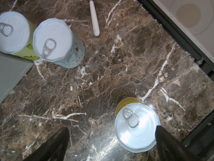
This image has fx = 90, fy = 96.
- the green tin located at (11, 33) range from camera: 179 mm.
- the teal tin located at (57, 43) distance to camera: 167 mm.
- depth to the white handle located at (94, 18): 213 mm.
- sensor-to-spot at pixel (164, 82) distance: 199 mm.
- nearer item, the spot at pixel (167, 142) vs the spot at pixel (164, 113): The spot at pixel (167, 142).
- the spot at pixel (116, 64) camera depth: 213 mm.
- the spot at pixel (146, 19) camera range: 208 mm.
